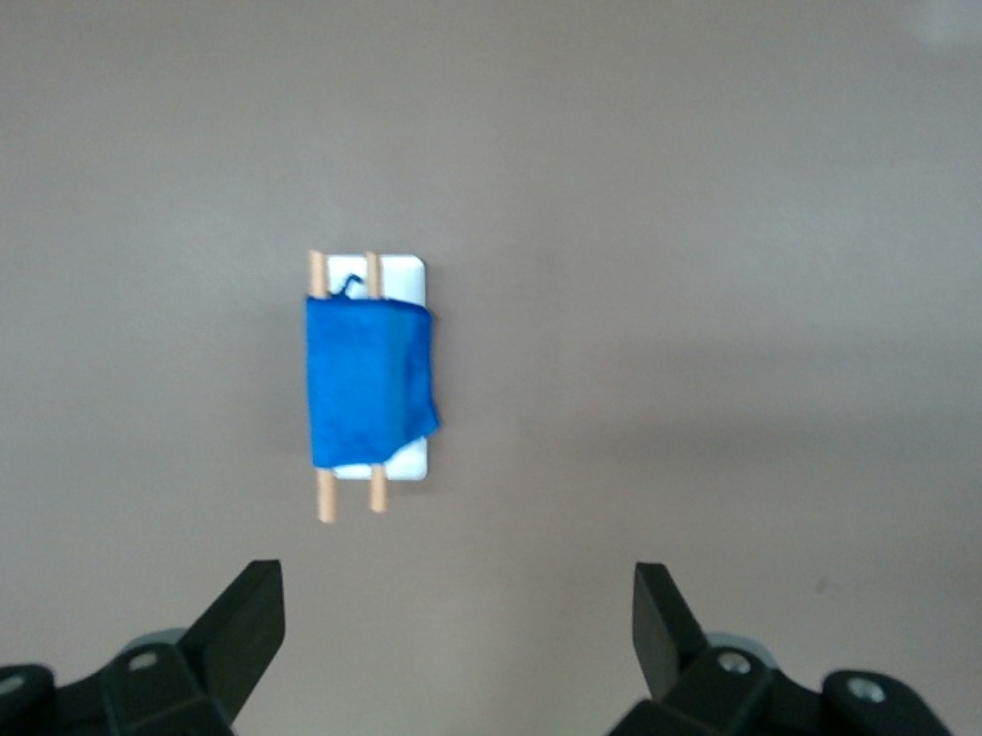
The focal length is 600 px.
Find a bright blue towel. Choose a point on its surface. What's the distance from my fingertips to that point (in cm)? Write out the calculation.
Where the fingertips would meet: at (458, 599), depth ≈ 16.4 cm
Bright blue towel: at (370, 384), depth ≈ 52.9 cm
Ahead = object depth − fingertip depth = 52.9 − 16.4 = 36.5 cm
Right of the fingertips ≈ -10.1 cm
Down from the fingertips ≈ -5.4 cm
Straight-line distance = √(ahead² + right² + down²) = √(36.5² + (-10.1)² + (-5.4)²) = 38.3 cm
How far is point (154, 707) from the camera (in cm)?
9.5
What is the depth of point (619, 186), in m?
0.62
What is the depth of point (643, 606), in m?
0.16
